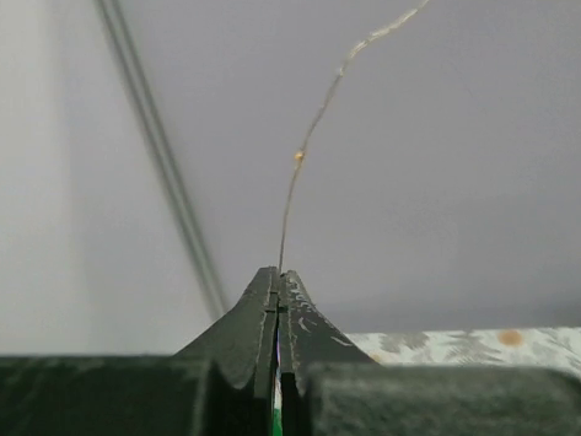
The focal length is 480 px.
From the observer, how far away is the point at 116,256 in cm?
73.1

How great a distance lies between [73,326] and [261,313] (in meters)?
0.609

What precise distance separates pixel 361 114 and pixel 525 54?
0.802 ft

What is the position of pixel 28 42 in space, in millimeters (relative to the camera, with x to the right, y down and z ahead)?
(-330, -222, 594)

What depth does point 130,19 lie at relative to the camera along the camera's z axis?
0.756m

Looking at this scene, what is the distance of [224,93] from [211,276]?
1.253 ft

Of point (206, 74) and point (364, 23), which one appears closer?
point (364, 23)

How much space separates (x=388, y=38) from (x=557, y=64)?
23.8 centimetres

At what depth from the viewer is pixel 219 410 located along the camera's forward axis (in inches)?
1.66

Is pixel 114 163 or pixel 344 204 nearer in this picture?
pixel 114 163

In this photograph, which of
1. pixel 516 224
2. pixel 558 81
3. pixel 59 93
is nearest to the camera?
pixel 59 93

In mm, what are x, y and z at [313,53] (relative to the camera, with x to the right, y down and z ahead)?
(36, -251, 731)

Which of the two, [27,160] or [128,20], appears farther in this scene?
[128,20]

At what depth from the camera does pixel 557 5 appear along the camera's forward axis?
64.0 cm

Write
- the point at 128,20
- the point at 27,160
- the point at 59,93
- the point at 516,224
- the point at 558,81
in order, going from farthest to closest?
the point at 516,224
the point at 128,20
the point at 558,81
the point at 59,93
the point at 27,160

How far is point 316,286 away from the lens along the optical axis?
952 millimetres

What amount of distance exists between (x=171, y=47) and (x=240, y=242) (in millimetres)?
376

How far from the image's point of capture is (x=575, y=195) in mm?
764

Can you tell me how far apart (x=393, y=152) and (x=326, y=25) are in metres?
0.227

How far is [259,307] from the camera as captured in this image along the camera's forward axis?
0.353ft

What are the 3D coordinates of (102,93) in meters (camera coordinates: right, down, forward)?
(-0.289, -0.191, 0.730)

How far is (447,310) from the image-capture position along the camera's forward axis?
0.918 metres

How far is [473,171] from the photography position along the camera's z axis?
776 mm
